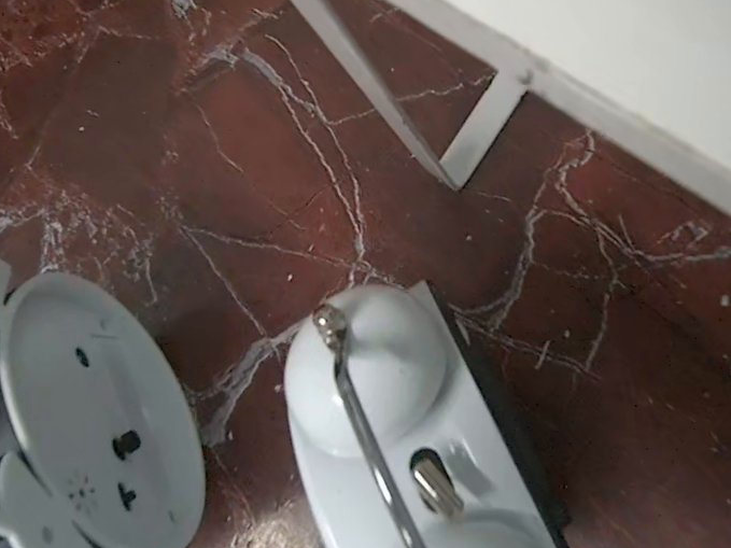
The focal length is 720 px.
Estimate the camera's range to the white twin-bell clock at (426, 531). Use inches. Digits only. 5.8
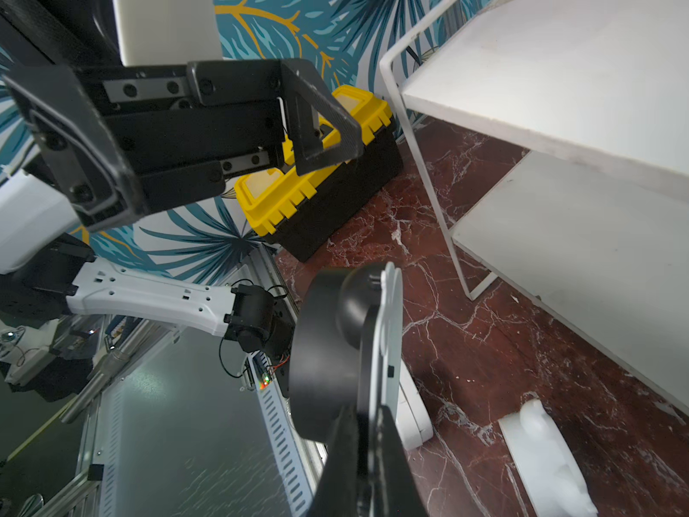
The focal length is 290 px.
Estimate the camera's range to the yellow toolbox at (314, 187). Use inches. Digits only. 22.8
